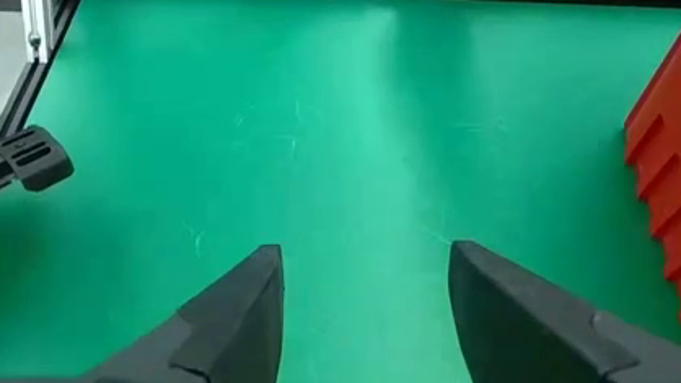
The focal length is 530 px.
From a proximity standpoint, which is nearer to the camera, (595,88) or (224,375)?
(224,375)

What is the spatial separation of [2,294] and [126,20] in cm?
28.1

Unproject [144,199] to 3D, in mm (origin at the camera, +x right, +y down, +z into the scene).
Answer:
(-152, 6, 399)

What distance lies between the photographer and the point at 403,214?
1.313ft

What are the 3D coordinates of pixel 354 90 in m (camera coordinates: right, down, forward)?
(0.011, -0.088, 0.462)

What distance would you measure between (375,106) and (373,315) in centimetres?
18.2

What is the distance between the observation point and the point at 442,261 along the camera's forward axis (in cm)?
38.2

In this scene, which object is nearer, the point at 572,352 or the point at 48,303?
the point at 572,352

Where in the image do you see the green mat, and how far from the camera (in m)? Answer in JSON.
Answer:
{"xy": [328, 123], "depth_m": 0.443}

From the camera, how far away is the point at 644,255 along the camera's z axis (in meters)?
0.388

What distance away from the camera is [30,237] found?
14.92 inches

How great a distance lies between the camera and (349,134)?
0.438m

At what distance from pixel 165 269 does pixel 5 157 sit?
12.7 cm

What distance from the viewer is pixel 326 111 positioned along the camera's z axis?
449 millimetres

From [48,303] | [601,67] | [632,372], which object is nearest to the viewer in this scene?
[632,372]

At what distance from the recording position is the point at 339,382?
1.102ft

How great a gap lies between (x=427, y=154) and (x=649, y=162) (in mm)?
159

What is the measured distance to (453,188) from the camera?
0.413 meters
